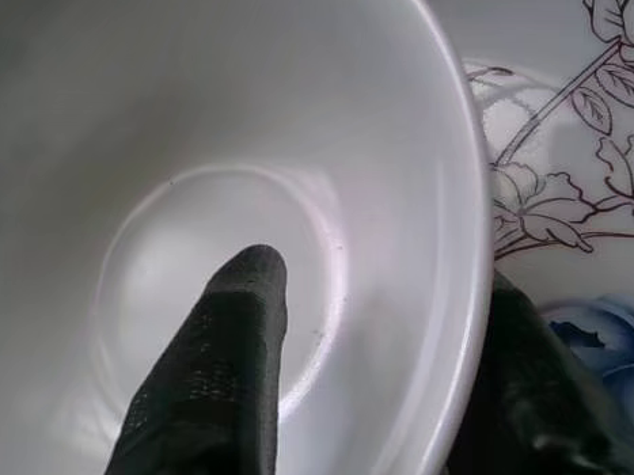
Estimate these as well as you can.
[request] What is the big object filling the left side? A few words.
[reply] A white bowl
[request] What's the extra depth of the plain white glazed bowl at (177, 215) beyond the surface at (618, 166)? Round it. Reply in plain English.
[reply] The depth gap between the surface at (618, 166) and the farther plain white glazed bowl at (177, 215) is 3 cm.
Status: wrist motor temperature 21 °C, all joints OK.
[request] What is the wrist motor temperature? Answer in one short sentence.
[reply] The wrist motor temperature is 21 °C.
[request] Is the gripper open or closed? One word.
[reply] Open
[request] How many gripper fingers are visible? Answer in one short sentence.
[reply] Two gripper fingers are visible.
